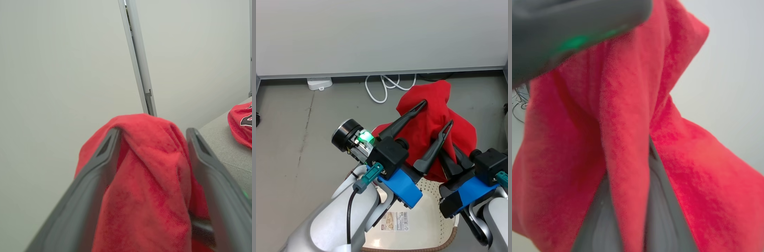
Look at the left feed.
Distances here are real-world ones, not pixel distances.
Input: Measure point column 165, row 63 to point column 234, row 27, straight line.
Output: roughly 68.6 centimeters
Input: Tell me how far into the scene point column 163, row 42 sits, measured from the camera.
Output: roughly 76.1 centimeters
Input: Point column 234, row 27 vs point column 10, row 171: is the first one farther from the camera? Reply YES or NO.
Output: YES
